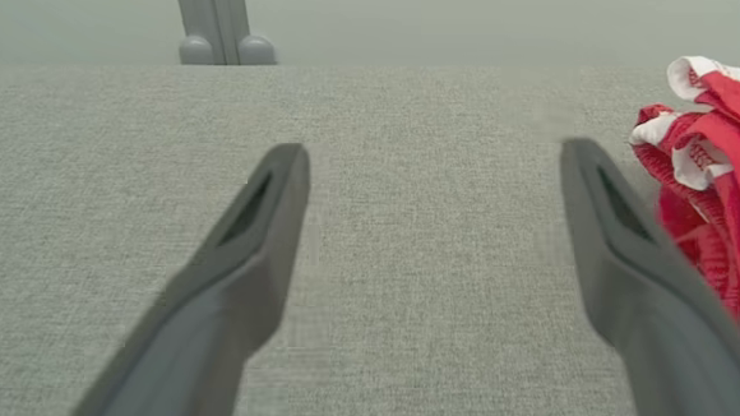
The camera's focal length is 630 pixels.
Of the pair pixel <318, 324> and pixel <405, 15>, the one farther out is pixel <405, 15>.
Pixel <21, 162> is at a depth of 13.3 in.
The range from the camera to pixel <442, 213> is 12.0 in.
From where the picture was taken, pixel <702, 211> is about 9.0 in away.
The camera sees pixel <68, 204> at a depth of 12.3 in.
